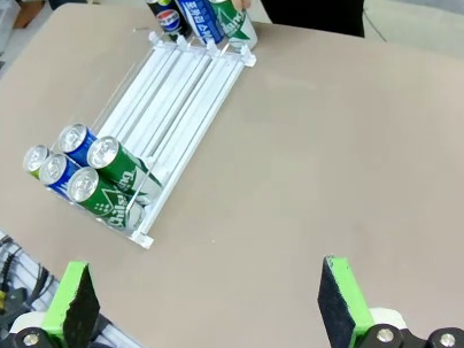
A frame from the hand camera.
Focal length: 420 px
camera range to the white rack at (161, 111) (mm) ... 756
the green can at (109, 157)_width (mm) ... 47
